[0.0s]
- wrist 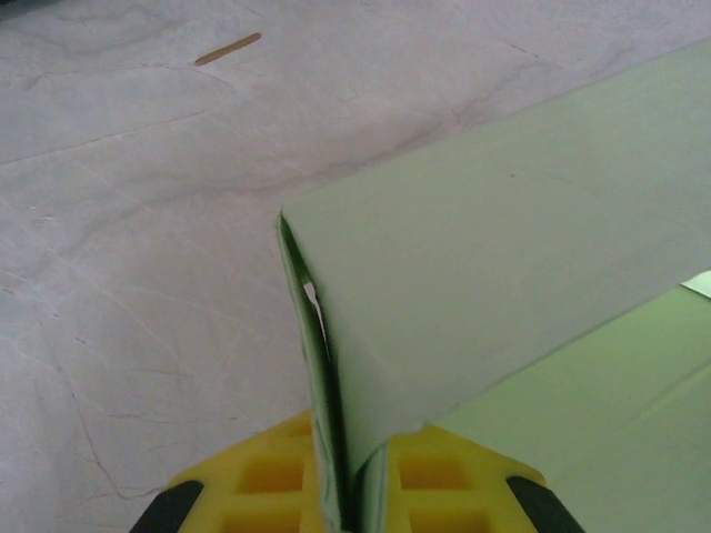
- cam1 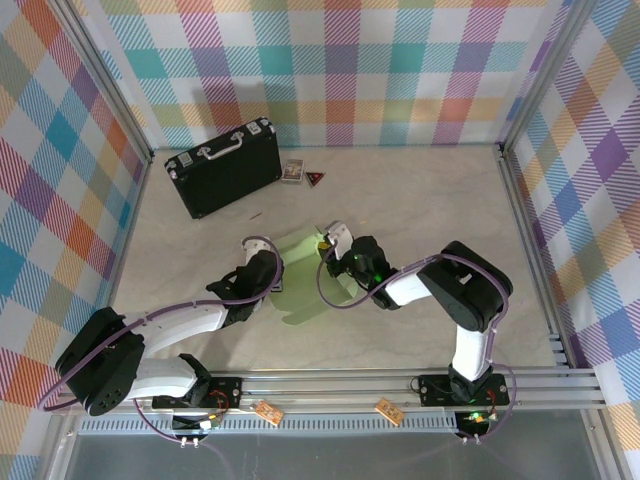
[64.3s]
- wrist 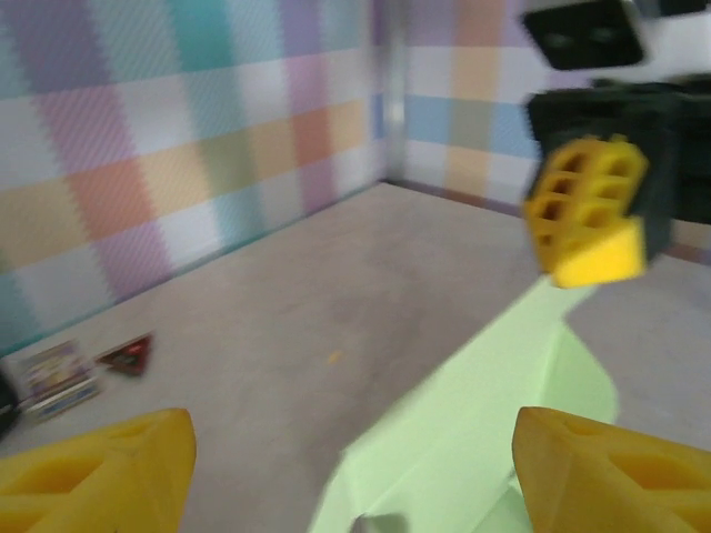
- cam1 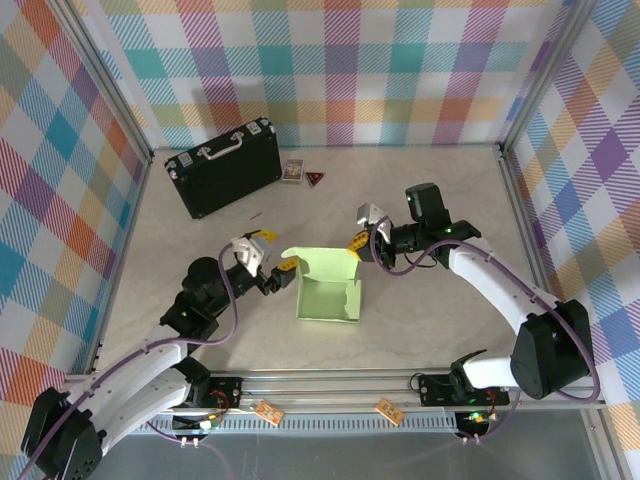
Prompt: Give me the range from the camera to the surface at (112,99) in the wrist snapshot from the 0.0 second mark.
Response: about 22 centimetres

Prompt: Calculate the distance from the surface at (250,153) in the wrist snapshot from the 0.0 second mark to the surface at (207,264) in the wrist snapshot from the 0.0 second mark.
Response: about 6 centimetres

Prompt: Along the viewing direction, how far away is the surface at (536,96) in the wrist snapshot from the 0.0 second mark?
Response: about 23 centimetres

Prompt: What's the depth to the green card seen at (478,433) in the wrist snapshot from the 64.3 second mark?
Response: about 20 centimetres

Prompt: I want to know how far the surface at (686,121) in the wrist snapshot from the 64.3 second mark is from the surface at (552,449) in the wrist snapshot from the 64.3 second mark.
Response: about 17 centimetres

